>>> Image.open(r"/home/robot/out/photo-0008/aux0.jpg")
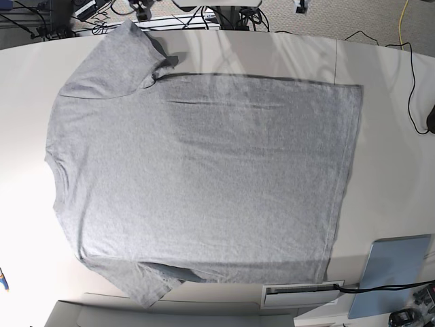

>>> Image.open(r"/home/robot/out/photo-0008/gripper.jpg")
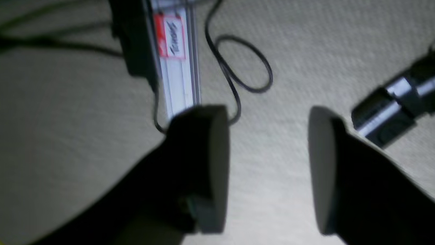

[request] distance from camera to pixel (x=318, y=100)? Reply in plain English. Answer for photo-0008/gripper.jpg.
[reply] In camera coordinates, pixel (x=318, y=100) has a depth of 631 mm.
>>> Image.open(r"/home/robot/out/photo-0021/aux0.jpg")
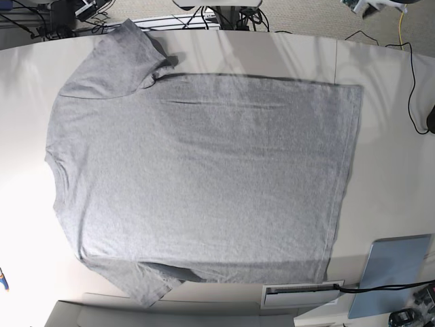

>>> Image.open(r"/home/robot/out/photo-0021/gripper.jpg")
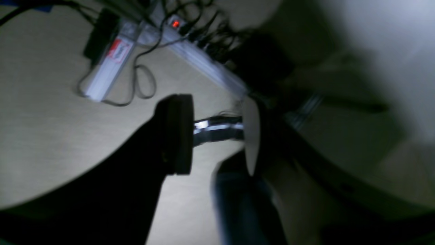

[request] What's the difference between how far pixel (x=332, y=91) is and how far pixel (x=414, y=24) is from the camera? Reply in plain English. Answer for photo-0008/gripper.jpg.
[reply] Compared with pixel (x=414, y=24), pixel (x=332, y=91) is farther from the lens by 106 mm.
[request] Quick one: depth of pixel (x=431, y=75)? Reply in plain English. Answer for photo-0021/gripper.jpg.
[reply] Seen from the camera, pixel (x=431, y=75) lies at a depth of 154 mm.
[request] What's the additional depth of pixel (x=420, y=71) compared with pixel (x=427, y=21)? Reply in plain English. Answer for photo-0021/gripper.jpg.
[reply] Behind pixel (x=427, y=21), at a greater camera distance, sits pixel (x=420, y=71), by 20 mm.
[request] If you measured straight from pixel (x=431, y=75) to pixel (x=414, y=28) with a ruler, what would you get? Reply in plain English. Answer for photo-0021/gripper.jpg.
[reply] distance from pixel (x=431, y=75) to pixel (x=414, y=28) is roughly 48 mm
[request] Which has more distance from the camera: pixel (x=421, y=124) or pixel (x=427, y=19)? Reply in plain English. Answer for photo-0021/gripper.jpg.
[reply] Of pixel (x=427, y=19) and pixel (x=421, y=124), the more distant from the viewpoint is pixel (x=421, y=124).
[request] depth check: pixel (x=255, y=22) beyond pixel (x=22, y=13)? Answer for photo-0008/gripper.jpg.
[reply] nope
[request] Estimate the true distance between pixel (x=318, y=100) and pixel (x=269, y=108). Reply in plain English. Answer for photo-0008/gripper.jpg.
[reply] Measured point to point, pixel (x=318, y=100) and pixel (x=269, y=108) are 112 mm apart.
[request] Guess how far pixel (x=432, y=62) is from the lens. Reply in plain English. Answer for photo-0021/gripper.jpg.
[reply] Seen from the camera, pixel (x=432, y=62) lies at a depth of 147 mm.
